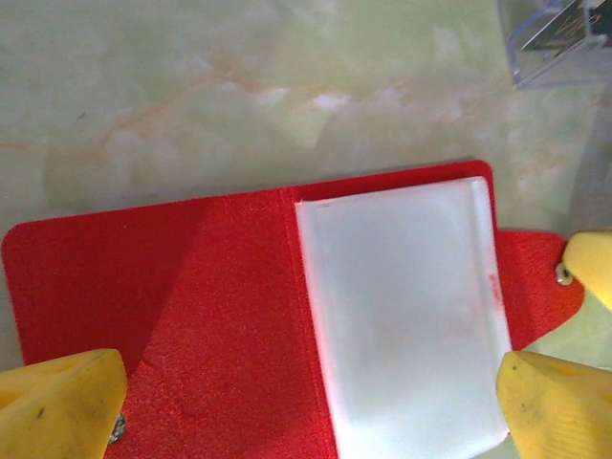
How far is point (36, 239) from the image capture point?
95 mm

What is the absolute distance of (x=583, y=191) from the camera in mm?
173

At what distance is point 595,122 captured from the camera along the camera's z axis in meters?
0.179

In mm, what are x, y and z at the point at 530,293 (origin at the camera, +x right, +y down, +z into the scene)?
(91, 26, 152)

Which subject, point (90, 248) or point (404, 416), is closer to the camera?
point (90, 248)

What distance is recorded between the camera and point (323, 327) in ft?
0.387

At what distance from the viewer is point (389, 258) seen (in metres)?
0.126

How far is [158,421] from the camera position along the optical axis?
0.103m

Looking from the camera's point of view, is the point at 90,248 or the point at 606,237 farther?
the point at 606,237

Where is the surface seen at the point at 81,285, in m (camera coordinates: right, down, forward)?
(-0.058, 0.015, 0.097)

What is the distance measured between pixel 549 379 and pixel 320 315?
2.42 inches

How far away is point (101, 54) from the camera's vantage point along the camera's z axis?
0.104 metres

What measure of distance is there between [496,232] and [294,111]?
90 millimetres

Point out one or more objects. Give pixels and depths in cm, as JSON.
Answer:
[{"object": "pale green marbled bench", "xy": [191, 86], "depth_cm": 11.3}, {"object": "flat red folding card holder", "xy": [191, 306], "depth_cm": 10.7}]

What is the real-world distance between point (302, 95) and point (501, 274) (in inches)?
3.97

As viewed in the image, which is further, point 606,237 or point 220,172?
point 606,237

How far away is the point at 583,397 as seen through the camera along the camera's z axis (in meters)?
0.067

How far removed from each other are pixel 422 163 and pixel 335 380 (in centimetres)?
8.3
